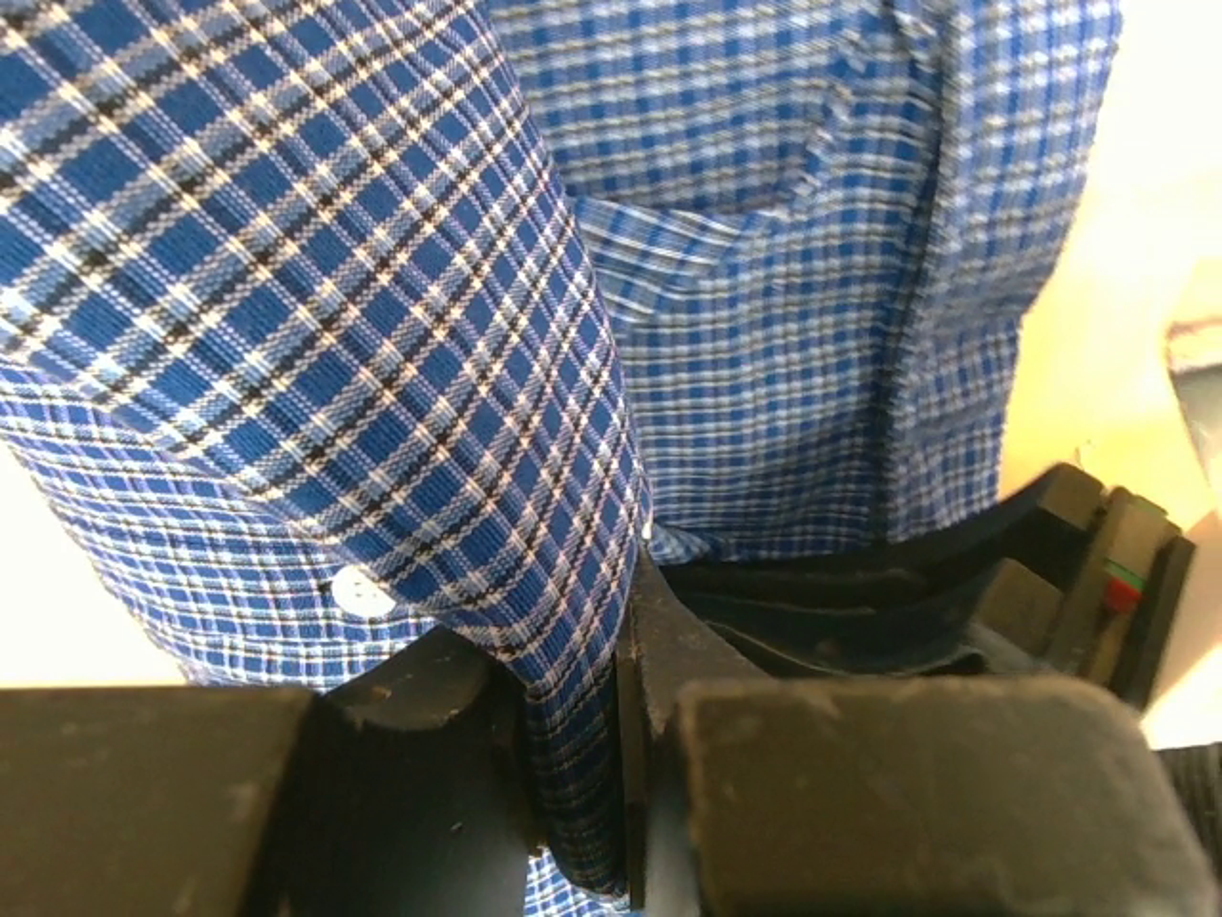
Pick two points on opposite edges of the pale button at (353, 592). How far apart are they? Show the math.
Real size ≈ 1.2 cm
Edges: (336, 577), (381, 616)
Size in the image = √((381 - 336)² + (616 - 577)²) = 60 px
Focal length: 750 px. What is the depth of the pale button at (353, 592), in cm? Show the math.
Distance = focal length · real size / size in the image = 750 · 1.2 / 60 = 15.0 cm
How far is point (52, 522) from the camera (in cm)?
21.3
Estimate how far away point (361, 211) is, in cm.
7.6
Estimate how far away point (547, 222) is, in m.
0.106
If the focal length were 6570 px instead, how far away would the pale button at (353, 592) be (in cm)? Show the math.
Distance = focal length · real size / size in the image = 6570 · 1.2 / 60 = 131.4 cm
